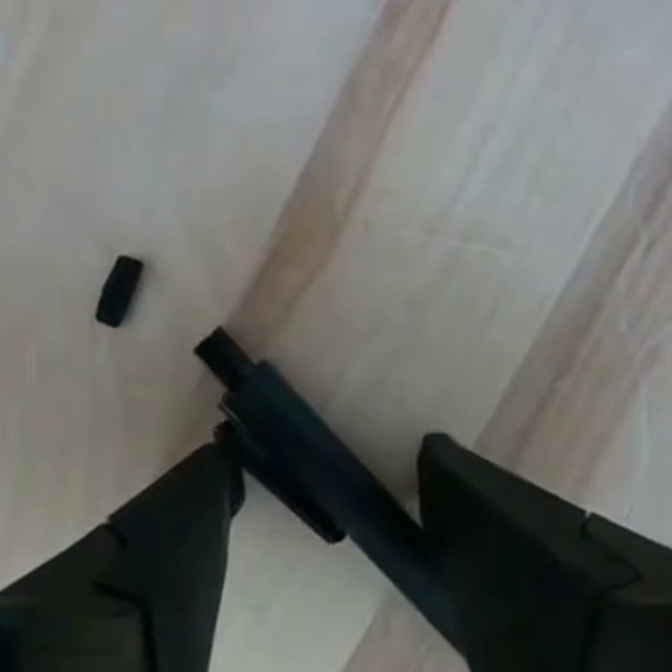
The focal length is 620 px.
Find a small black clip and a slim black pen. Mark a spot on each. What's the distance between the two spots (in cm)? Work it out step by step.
Small black clip: pixel (119, 290), depth ~ 9.9 cm
Slim black pen: pixel (282, 431), depth ~ 10.0 cm
Offset across the image ~ 3.4 cm
Depth offset = 10.0 - 9.9 = 0.1 cm
Total distance = sqrt(offset across the image**2 + depth offset**2) = sqrt(3.4**2 + 0.1**2) = 3.4 cm
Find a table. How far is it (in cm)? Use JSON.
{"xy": [636, 228], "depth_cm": 9.7}
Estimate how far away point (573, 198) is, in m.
0.097
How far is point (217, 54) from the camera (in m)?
0.094
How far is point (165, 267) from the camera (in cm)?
10.0
